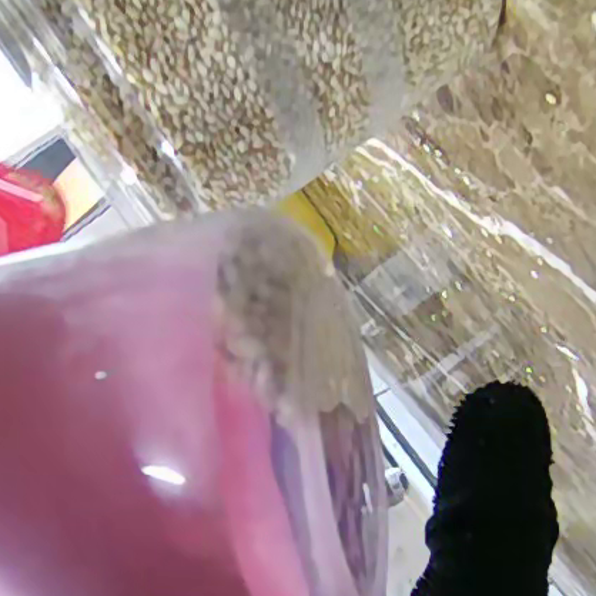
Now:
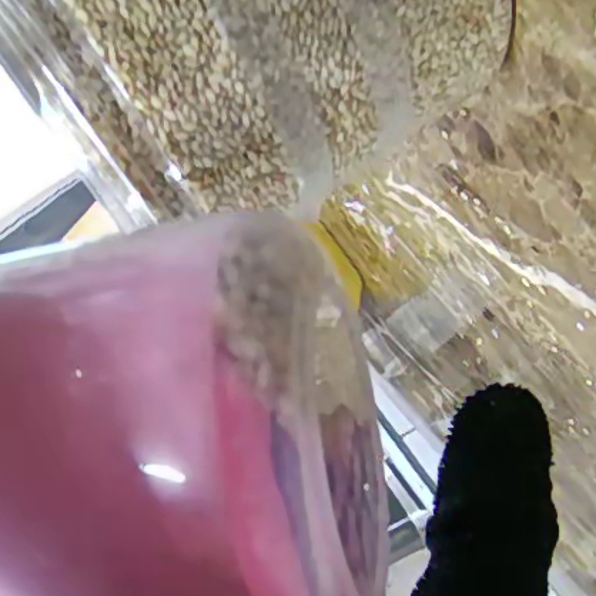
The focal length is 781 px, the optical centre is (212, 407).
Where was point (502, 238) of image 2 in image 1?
[462, 189]
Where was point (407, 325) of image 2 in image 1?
[381, 286]
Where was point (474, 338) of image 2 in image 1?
[440, 292]
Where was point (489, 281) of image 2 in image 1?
[452, 233]
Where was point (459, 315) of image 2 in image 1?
[426, 269]
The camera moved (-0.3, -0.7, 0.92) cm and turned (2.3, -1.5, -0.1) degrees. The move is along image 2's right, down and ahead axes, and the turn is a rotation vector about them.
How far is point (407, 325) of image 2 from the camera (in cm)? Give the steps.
In image 1: (381, 286)
Lens distortion: small
With the camera's turn undone = (381, 286) rotated by (-2.3, 1.5, 0.1) degrees = (402, 318)
Shift in y = 318 - 325 = -7 px, too small to triangulate
Depth ≈ 40.1 cm
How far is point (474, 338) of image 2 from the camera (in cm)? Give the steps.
In image 1: (440, 292)
Lens distortion: small
With the camera's turn undone = (440, 292) rotated by (-2.3, 1.5, 0.1) degrees = (461, 323)
Shift in y = 323 - 338 = -15 px
Pixels from centre = 323 - 407 = -84 px
Depth = (focal length · move down - pixels from centre · move ahead) / shift = (781 · (-0.7) - (-84) · 0.92) / (-15) = (-546.7 - (-77.28)) / (-15) = -469.42 / (-15) = 31.3 cm
